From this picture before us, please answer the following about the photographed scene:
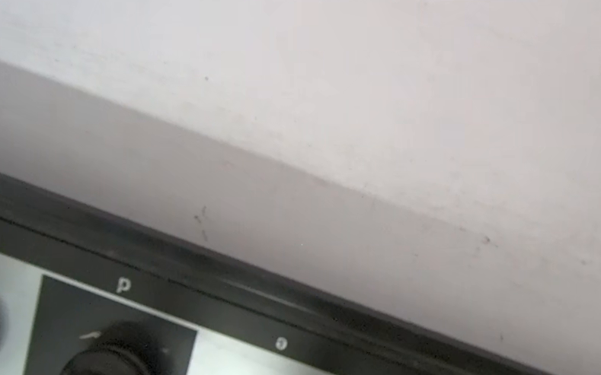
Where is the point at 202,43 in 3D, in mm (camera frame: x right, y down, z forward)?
(-21, -31, 130)

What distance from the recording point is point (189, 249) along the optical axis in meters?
0.111

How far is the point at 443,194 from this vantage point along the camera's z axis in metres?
0.118

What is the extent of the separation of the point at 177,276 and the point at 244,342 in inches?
0.74

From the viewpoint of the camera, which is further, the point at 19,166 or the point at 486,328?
the point at 19,166

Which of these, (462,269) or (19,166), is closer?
(462,269)

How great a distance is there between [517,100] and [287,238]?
0.205 ft

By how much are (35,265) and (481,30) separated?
0.355 feet

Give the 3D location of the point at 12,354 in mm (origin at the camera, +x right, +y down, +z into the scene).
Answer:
(-62, 35, 124)

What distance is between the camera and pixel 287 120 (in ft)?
0.413

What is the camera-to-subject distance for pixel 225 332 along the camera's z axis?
11.2 cm

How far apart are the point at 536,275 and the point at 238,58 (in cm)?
8.5

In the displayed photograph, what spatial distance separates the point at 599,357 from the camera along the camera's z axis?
110 millimetres

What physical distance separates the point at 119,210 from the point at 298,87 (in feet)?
0.174

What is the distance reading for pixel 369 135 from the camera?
121 mm

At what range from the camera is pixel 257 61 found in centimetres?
12.7

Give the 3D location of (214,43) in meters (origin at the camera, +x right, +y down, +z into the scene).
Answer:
(-0.018, -0.031, 0.129)

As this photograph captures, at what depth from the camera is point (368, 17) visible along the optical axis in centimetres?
12.0

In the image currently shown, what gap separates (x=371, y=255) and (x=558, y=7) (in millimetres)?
68

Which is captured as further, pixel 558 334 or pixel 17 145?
pixel 17 145

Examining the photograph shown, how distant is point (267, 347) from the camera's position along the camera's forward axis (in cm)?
11.0
